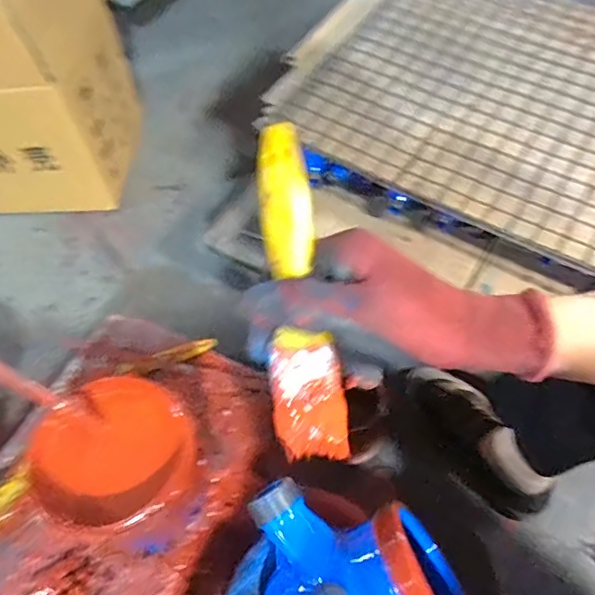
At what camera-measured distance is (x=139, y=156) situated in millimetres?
1127

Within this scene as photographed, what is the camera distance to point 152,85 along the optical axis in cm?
128.5

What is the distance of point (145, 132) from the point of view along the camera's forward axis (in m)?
1.19

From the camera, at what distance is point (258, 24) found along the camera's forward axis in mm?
1406

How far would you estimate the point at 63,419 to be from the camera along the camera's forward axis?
500mm

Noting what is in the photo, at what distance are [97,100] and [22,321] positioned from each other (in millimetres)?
432

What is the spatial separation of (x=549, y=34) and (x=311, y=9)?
2.428ft

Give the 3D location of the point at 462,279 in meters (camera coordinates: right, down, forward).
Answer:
(0.256, -0.028, 0.819)

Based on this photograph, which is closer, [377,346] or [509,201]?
[377,346]

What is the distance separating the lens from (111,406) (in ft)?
1.71

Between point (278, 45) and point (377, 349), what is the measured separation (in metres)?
1.35

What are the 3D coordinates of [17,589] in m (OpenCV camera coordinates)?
(-0.291, 0.302, 0.545)

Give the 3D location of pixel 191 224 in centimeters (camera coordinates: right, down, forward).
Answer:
(-21.8, -15.1, 108.0)

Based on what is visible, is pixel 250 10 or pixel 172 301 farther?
pixel 250 10

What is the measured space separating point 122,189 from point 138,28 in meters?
0.47

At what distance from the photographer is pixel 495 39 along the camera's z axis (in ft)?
3.12

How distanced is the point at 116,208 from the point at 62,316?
25.7 centimetres

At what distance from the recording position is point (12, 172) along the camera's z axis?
0.99 meters

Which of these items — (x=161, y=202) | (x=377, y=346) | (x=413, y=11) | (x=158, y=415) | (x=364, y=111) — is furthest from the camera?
(x=161, y=202)

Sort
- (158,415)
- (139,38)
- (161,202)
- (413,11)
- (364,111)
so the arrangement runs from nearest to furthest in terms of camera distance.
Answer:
(158,415) < (364,111) < (413,11) < (161,202) < (139,38)

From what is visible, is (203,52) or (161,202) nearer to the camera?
(161,202)

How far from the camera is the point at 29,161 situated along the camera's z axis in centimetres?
97.3

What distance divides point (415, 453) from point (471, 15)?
0.79 m
